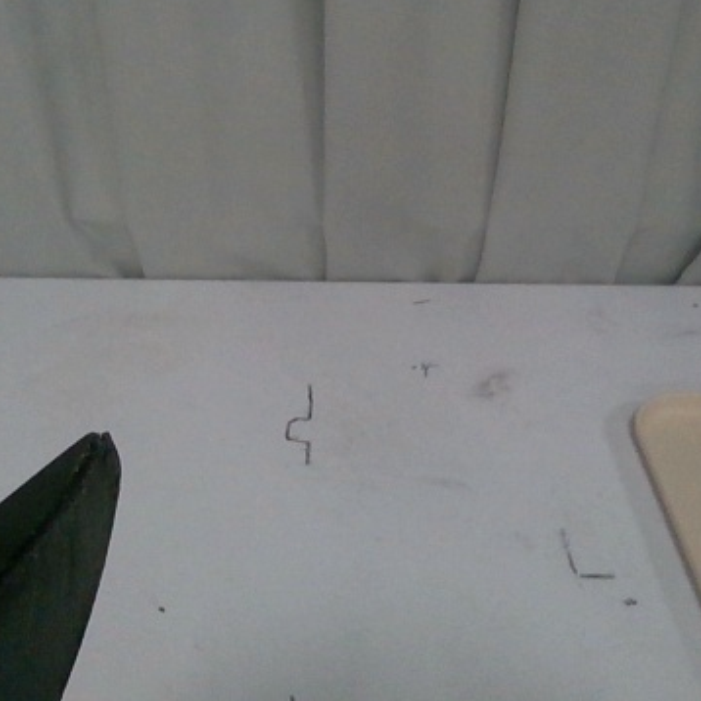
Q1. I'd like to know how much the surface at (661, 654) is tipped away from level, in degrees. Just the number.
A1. 0

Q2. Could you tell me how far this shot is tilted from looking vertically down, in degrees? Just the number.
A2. 53

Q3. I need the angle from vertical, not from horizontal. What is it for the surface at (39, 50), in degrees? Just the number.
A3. 6

